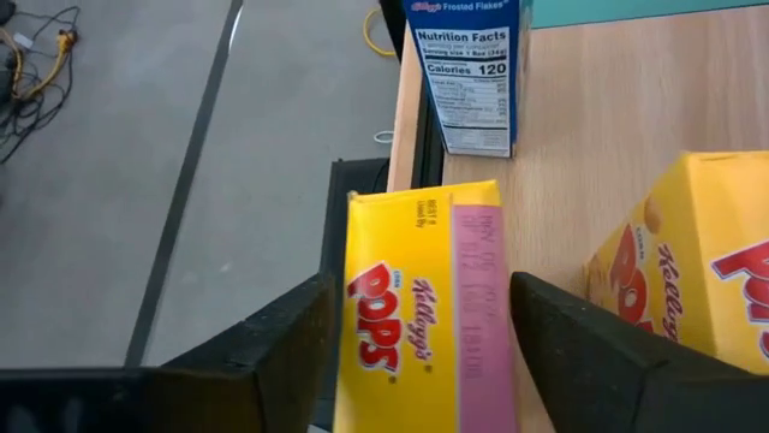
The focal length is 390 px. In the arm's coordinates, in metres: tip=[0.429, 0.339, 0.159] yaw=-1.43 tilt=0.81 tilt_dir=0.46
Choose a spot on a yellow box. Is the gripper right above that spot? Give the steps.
Yellow box: at (425, 349)
Spot straight below the gripper: (423, 288)
Offset right in the picture: about 0.004 m
Offset up in the picture: about -0.018 m
Picture right, in the arm's axes = (cos(yaw), sin(yaw)) = (cos(-1.43), sin(-1.43)) = (0.140, -0.990)
Picture up, in the arm's axes = (-sin(yaw), cos(yaw)) = (0.990, 0.140)
Move = offset right * picture right + offset up * picture up = 0.004 * (0.140, -0.990) + (-0.018) * (0.990, 0.140) = (-0.017, -0.006) m
Goal = tip + move = (0.429, 0.339) + (-0.017, -0.006) = (0.412, 0.333) m
Distance to move = sqrt((-0.017)^2 + (-0.006)^2) = 0.018 m
Lined up (within 0.02 m)? 0.018 < 0.02, so yes
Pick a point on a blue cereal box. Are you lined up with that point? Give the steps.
Blue cereal box: at (471, 34)
Spot straight below the gripper: (423, 288)
Offset right in the picture: about 0.021 m
Offset up in the picture: about 0.095 m
Picture right, in the arm's axes = (cos(yaw), sin(yaw)) = (cos(-1.43), sin(-1.43)) = (0.140, -0.990)
Picture up, in the arm's axes = (-sin(yaw), cos(yaw)) = (0.990, 0.140)
Move = offset right * picture right + offset up * picture up = 0.021 * (0.140, -0.990) + 0.095 * (0.990, 0.140) = (0.097, -0.007) m
Goal = tip + move = (0.429, 0.339) + (0.097, -0.007) = (0.526, 0.332) m
Distance to move = sqrt(0.097^2 + (-0.007)^2) = 0.097 m
Lined up (within 0.02 m)? 0.097 >= 0.02, so no
